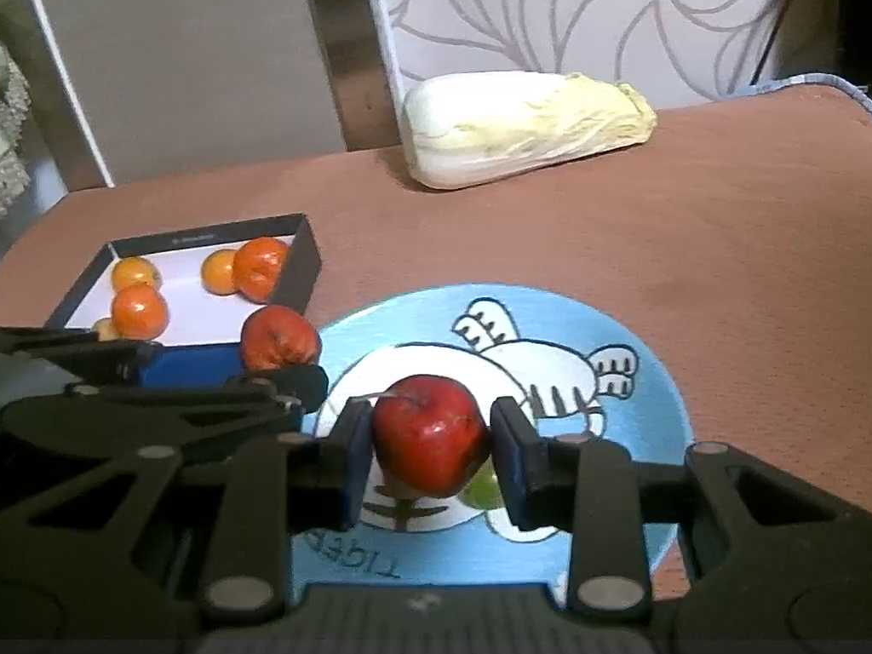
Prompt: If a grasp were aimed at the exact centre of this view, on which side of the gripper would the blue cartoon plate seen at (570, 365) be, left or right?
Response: Right

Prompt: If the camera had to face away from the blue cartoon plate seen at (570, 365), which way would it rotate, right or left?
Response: Left

